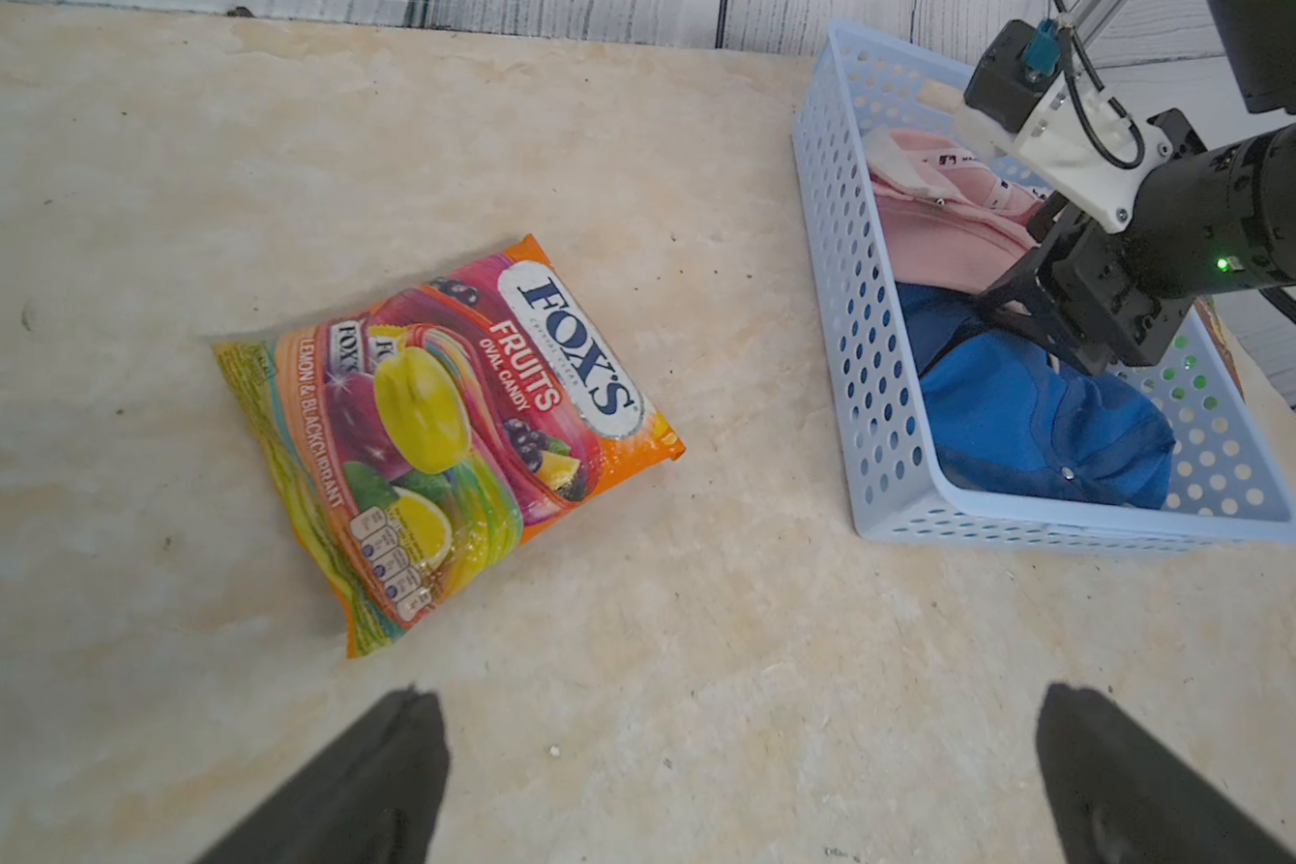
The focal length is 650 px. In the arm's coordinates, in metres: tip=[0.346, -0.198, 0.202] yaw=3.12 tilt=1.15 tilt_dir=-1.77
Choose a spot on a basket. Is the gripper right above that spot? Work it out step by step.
Basket: at (857, 329)
Where the gripper would land: (530, 796)
Offset right in the image ≈ 0.134 m
Offset up in the image ≈ 0.200 m
Image right, in the arm's axes = (cos(yaw), sin(yaw)) = (cos(3.12), sin(3.12)) = (-1.000, 0.022)
Image up, in the arm's axes = (-sin(yaw), cos(yaw)) = (-0.022, -1.000)
Move = offset right × image right + offset up × image up = 0.134 × (-1.000, 0.022) + 0.200 × (-0.022, -1.000) = (-0.138, -0.197) m
Target = tip + move = (0.346, -0.198) + (-0.138, -0.197) = (0.208, -0.395) m
Length of the move = √((-0.138)² + (-0.197)²) = 0.241 m
Lined up (within 0.02 m)? 0.241 ≥ 0.02, so no
